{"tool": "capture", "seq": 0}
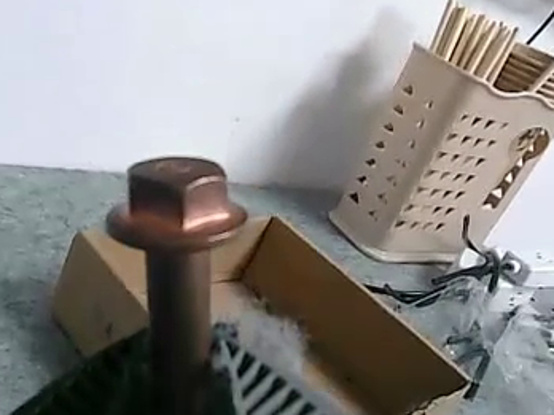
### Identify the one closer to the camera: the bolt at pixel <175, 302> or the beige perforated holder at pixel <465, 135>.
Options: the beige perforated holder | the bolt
the bolt

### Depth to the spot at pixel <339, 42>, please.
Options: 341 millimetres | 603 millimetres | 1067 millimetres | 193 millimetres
603 millimetres

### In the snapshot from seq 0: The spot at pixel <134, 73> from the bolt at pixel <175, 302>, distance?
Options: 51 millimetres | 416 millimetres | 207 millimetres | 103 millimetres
416 millimetres

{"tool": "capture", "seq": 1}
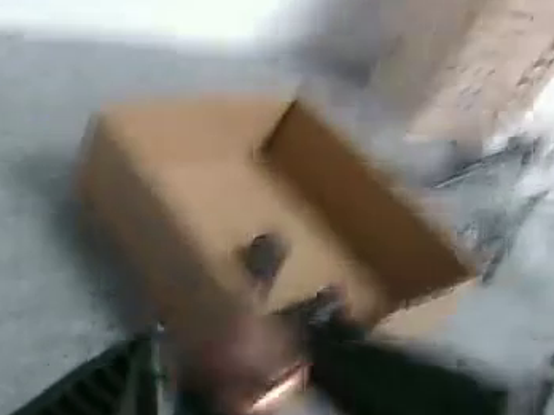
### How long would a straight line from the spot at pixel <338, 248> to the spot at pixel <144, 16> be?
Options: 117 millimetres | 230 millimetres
230 millimetres

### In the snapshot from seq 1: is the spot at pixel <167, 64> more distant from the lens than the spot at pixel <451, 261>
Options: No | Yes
Yes

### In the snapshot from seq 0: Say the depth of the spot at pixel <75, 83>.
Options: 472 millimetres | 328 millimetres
472 millimetres

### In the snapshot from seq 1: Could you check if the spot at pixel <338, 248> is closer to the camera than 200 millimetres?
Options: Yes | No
No

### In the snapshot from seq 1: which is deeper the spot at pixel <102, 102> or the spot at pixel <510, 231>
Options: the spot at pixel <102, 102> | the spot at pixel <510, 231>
the spot at pixel <510, 231>

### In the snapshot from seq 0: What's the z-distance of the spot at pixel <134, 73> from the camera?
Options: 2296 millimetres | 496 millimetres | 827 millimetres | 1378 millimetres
496 millimetres

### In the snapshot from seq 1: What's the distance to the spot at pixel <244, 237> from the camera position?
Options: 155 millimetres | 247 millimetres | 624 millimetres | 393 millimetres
393 millimetres

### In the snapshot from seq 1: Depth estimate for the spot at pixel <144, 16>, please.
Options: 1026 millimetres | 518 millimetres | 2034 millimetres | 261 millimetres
518 millimetres

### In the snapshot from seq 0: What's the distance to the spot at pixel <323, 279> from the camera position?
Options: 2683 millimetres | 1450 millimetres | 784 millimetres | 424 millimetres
424 millimetres

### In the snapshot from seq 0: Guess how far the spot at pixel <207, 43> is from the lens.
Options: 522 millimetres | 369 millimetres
522 millimetres

